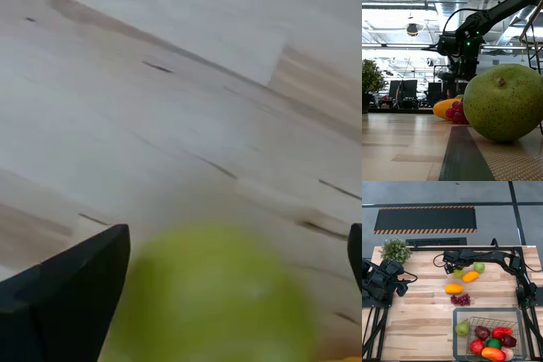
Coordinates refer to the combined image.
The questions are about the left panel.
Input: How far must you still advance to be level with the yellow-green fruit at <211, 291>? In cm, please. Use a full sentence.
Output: In the pointing direction, the distance still to close between the jaws and the yellow-green fruit at <211, 291> is 2.8 cm.
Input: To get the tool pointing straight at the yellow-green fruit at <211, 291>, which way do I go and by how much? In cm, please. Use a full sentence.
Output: The lateral and vertical move bringing the gripper in line with the yellow-green fruit at <211, 291> is 0.8 cm to the left and 4.5 cm down.
